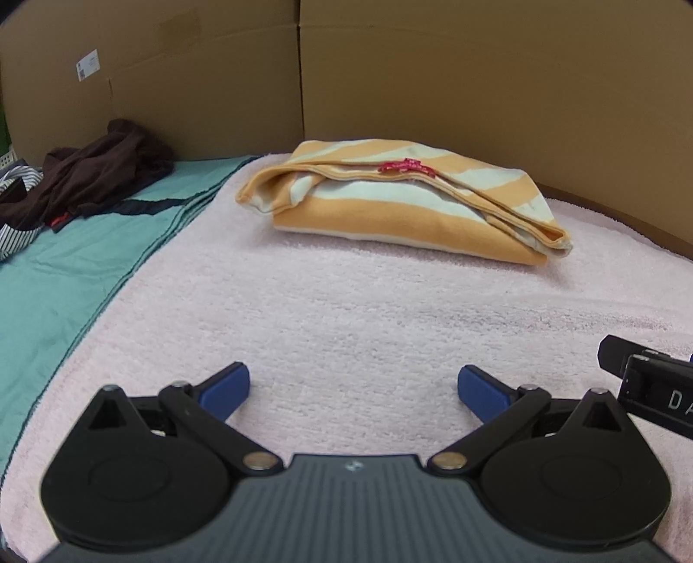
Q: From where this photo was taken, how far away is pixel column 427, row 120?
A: 0.299 metres
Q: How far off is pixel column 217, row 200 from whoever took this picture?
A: 0.301 metres
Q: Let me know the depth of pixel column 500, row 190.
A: 0.239 metres
